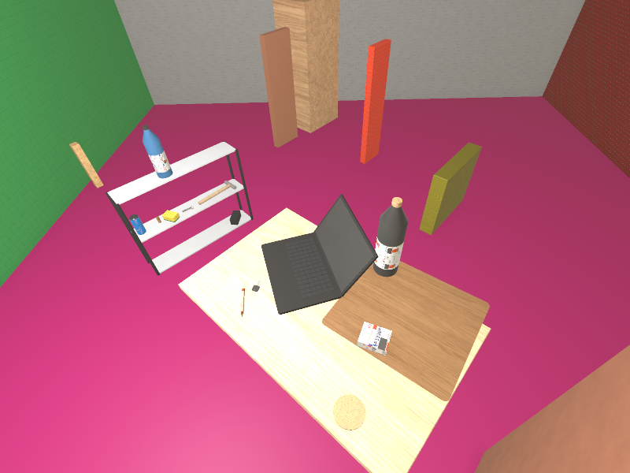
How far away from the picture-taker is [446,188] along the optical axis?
2164 millimetres

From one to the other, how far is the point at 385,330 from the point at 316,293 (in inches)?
10.01

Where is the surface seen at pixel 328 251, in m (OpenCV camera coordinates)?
(0.050, 0.056, 1.217)

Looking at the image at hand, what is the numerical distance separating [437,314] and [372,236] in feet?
4.66

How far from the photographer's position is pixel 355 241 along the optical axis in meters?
1.11

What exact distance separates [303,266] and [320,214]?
4.875 ft

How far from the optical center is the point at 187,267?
91.19 inches

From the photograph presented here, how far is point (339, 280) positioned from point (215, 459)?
108.5 cm

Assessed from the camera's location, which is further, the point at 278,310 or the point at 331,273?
the point at 331,273

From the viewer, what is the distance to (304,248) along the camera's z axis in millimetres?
1266

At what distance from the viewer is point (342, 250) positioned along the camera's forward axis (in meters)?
1.15

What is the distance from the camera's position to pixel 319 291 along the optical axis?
1.13 metres

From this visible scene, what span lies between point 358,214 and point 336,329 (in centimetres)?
169.4

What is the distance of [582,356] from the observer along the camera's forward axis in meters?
1.78

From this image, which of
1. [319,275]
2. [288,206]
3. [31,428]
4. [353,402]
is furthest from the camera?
[288,206]

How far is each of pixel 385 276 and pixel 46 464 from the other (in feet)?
5.78

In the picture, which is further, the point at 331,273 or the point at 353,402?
the point at 331,273

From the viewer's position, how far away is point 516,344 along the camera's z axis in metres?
1.84

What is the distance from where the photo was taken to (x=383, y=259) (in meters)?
1.12

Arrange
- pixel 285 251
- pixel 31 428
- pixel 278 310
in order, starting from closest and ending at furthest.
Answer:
pixel 278 310 < pixel 285 251 < pixel 31 428

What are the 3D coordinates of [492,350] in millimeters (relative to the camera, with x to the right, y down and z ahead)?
(973, 623, 1824)

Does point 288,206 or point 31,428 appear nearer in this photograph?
point 31,428

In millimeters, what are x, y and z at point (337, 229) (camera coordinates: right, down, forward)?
(81, -27, 1204)
